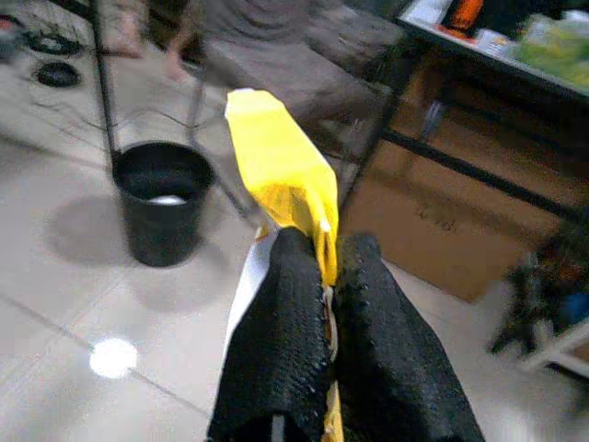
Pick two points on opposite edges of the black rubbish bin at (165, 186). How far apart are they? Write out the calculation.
True size ~ 31.2 cm
Opposite edges: (156, 141), (182, 260)
Size in the image = sqrt((182 - 156)**2 + (260 - 141)**2) = 122 px
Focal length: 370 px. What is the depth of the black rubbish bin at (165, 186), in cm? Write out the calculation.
Distance from the camera = focal length * true size / size in the image = 370 * 31.2 / 122 = 94.6 cm
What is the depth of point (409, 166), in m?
0.959
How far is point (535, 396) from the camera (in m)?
0.979
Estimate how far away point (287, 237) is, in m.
0.085
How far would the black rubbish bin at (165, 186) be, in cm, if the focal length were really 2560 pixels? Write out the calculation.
Distance from the camera = focal length * true size / size in the image = 2560 * 31.2 / 122 = 654.7 cm
